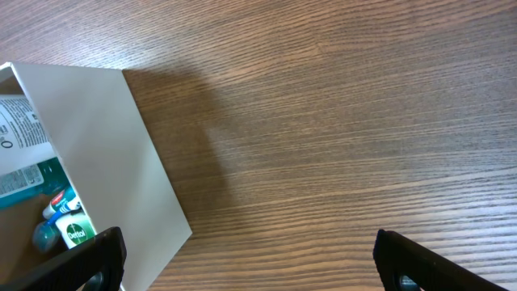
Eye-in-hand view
What's the straight-line gap from fingertip to the mouthwash bottle?
Answer:
26cm
